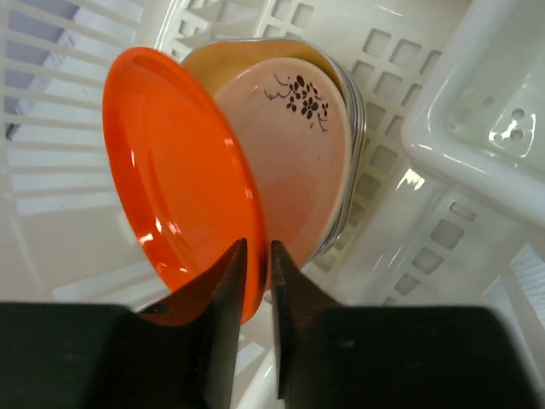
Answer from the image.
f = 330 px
### Work out how far pixel [38, 141] is from the camera's viewpoint. (Unit: mm) Answer in a sentence.
I'd say 298 mm.

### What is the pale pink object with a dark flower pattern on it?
It looks like a plate.

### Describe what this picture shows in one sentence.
A dark gripper reaches toward an orange plate that stands on edge beside other dishes in a white plastic basket with square holes.

### Range to the orange plate at [178, 179]? (Unit: mm) Answer in a sentence.
Its depth is about 204 mm.

### Please report the distance between the lens and pixel [325, 60]. (Unit: mm) Answer in a sentence.
The depth is 190 mm.

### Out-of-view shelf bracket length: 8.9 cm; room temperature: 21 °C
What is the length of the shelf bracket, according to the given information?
The shelf bracket is 8.9 cm long.

### Can you tell if pixel [316, 111] is more than 90 mm away from the camera?
yes

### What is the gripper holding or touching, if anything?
The rim of the orange plate

